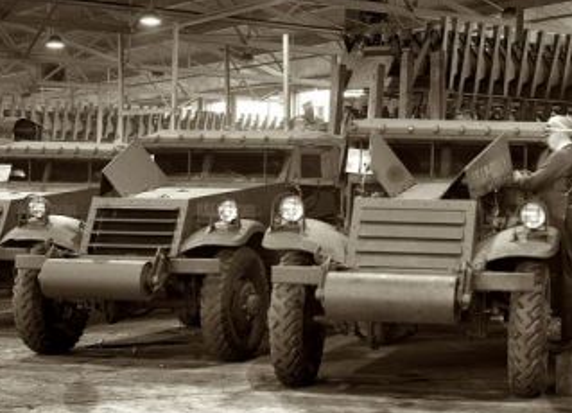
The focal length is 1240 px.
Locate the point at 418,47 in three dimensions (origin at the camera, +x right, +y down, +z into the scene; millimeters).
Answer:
(1564, -1868, 14553)

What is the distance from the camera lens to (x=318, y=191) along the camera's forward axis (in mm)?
9645

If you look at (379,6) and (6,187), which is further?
(379,6)

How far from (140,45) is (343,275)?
21.6 meters

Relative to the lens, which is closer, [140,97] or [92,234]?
[92,234]

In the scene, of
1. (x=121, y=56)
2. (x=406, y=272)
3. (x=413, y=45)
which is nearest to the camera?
(x=406, y=272)

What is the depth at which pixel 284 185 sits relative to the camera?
9494 mm

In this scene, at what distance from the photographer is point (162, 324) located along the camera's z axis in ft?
37.4

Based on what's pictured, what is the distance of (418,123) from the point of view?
28.2ft

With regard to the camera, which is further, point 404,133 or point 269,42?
point 269,42

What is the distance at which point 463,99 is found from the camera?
14.4 meters

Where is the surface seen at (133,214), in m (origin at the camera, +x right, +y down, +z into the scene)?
(-1.10, 0.06, 9.00)

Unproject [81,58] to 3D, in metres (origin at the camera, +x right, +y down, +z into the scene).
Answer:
(-4.51, -3.27, 27.67)

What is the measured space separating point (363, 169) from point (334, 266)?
129cm

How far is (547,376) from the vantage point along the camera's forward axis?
7633 mm

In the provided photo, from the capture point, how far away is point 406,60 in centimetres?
1452

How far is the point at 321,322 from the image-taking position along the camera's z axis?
7.48 m

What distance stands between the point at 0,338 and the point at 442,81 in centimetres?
628

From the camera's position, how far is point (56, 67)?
3101 centimetres

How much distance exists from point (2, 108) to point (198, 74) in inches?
391

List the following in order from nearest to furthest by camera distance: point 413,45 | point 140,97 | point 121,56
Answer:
point 413,45, point 121,56, point 140,97

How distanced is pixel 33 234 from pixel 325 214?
7.36 feet

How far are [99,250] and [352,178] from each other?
1.90 m
